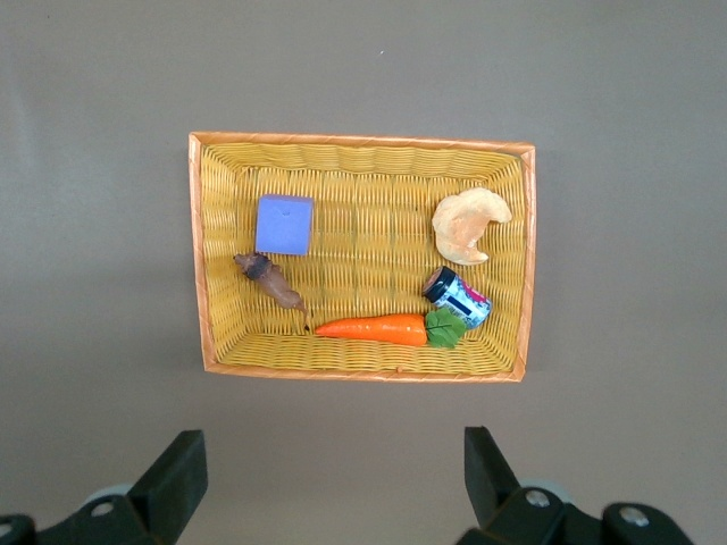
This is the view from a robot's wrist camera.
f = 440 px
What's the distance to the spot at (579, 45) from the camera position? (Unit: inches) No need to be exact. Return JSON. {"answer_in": 21}
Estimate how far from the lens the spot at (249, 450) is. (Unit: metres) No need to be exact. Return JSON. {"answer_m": 0.61}
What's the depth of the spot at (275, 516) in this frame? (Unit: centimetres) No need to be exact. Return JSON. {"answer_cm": 62}
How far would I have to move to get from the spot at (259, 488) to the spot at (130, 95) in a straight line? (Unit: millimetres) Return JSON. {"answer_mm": 547}
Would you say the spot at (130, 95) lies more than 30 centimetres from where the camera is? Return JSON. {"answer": true}
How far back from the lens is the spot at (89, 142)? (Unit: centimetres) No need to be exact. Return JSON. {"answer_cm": 55}
